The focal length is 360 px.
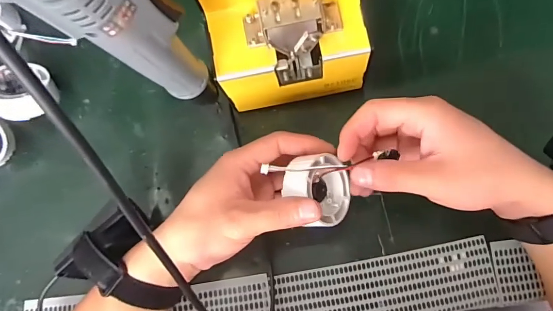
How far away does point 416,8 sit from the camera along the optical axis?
369 millimetres

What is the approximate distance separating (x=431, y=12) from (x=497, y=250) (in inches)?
9.51

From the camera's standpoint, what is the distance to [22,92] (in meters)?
0.369

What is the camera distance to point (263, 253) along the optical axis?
12.80 inches

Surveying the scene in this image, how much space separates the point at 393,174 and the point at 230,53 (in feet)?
0.510

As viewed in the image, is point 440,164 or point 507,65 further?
point 507,65

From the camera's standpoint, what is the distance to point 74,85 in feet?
1.302

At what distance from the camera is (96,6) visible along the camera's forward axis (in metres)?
0.172

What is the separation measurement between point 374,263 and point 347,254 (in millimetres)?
26

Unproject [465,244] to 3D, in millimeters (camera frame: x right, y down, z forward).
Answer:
(172, 81, 308)

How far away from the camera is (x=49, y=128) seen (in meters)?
0.391

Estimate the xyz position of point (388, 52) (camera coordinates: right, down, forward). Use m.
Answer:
(0.115, -0.103, 0.366)

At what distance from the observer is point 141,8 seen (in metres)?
0.191

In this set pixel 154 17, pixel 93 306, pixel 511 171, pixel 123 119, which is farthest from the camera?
pixel 123 119

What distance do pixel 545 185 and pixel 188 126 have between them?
30.0 cm

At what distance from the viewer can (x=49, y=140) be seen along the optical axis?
1.272 feet

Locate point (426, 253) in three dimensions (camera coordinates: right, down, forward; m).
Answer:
(0.137, 0.089, 0.310)

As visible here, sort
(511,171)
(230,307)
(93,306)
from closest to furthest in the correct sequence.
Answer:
(511,171)
(93,306)
(230,307)

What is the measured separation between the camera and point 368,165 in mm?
247

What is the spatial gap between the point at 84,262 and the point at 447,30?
1.249 feet

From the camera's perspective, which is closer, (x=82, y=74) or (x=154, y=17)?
(x=154, y=17)

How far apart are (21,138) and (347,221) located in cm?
32.4

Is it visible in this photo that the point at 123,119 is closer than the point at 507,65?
No
